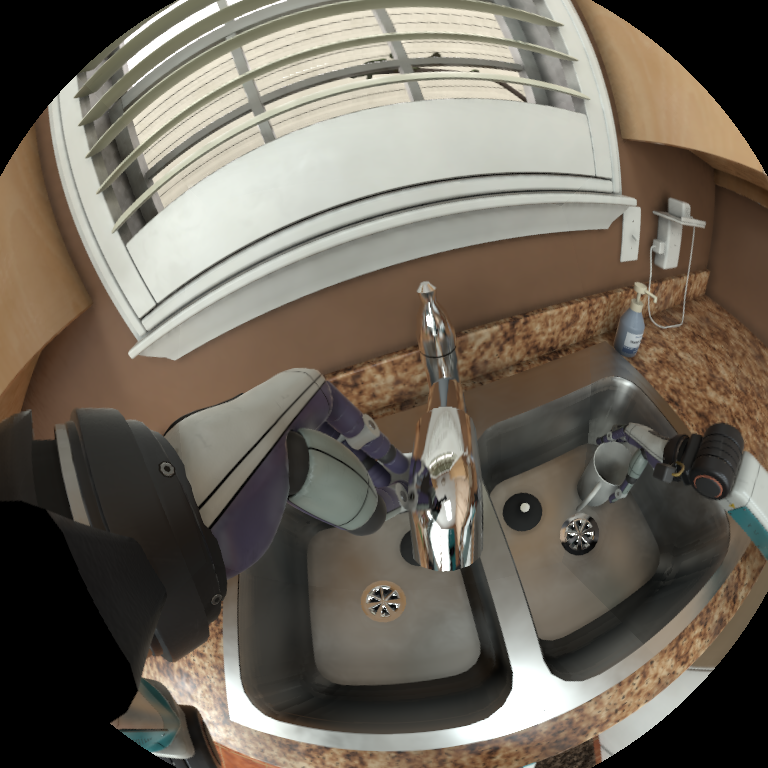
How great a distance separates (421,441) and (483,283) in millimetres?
312

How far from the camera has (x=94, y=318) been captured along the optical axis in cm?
26.1

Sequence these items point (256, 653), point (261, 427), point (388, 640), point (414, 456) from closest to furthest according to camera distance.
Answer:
point (261, 427) → point (414, 456) → point (256, 653) → point (388, 640)

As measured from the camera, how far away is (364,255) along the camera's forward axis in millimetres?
300

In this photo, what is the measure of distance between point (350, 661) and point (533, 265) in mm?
756

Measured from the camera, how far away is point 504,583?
0.708 feet

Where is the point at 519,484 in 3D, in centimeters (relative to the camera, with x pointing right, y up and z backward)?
(27.3, -20.2, -45.5)

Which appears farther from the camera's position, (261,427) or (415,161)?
(415,161)

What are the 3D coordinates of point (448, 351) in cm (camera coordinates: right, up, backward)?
(7.7, 3.9, -30.7)

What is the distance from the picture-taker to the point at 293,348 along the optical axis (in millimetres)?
393

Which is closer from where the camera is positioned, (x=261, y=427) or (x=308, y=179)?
(x=261, y=427)

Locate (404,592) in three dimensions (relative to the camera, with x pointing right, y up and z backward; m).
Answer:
(0.037, -0.375, -0.369)

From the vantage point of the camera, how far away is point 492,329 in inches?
15.75

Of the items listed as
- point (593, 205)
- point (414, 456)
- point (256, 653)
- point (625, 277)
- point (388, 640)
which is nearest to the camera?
point (414, 456)

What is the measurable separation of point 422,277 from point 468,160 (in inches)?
6.97

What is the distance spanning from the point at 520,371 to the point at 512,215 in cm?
27.8

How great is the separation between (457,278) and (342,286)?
0.549ft

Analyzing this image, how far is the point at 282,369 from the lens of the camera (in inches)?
16.30

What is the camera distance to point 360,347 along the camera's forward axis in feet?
1.349

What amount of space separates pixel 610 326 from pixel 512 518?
469mm

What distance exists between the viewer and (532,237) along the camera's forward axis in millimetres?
319

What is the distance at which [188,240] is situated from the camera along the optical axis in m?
0.221

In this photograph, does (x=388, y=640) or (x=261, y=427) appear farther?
(x=388, y=640)
